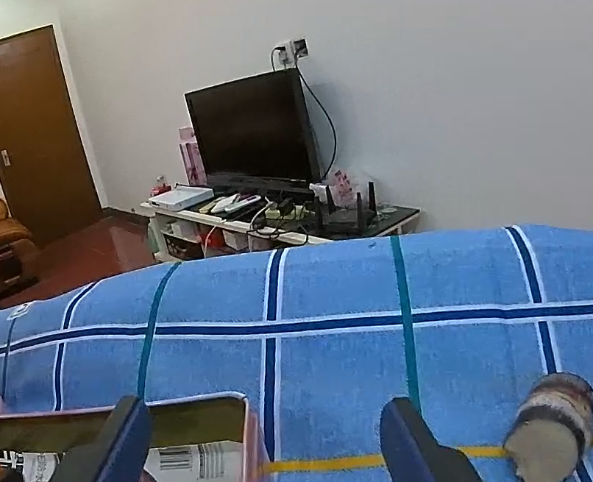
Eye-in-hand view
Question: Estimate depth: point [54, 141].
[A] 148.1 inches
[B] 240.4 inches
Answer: [A]

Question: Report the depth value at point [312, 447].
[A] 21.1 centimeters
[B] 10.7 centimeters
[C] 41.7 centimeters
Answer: [A]

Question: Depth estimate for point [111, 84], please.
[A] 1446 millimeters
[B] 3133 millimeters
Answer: [B]

